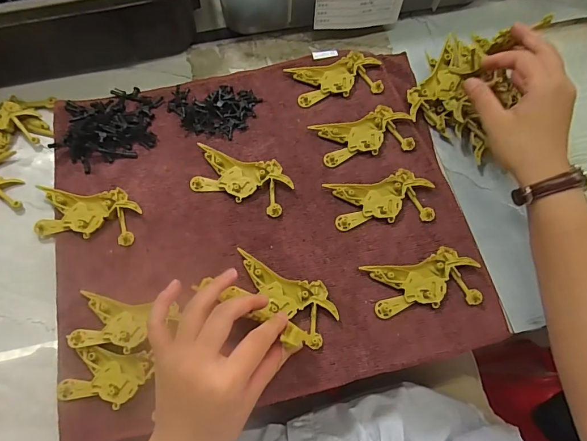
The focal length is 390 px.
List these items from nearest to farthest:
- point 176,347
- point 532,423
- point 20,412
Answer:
point 176,347 < point 20,412 < point 532,423

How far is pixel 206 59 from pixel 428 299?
1.170 feet

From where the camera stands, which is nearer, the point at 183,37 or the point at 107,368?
the point at 107,368

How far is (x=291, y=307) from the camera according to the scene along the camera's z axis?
13.68 inches

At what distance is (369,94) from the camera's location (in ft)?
1.427

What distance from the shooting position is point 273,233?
0.380 metres

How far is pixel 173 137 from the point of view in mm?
410

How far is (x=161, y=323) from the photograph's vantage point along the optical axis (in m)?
0.276

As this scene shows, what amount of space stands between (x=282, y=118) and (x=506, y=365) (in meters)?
0.562

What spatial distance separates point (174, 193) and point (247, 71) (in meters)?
0.168

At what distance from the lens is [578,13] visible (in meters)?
0.467

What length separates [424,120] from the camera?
427 millimetres

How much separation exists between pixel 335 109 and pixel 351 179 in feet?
0.284

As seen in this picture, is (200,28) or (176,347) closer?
(176,347)

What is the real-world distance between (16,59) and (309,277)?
0.393 meters

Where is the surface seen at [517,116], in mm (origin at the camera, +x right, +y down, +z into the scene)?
(184, -86, 326)

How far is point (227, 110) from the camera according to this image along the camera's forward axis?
1.347 feet

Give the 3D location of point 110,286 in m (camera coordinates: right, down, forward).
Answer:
(-0.169, 0.061, 0.354)

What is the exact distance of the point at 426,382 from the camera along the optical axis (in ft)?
1.659

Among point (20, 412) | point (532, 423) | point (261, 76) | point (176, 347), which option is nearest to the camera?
point (176, 347)

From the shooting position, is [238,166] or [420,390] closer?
[238,166]

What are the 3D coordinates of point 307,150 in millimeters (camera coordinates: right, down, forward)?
(15, -74, 410)

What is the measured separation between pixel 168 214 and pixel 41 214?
0.131 metres
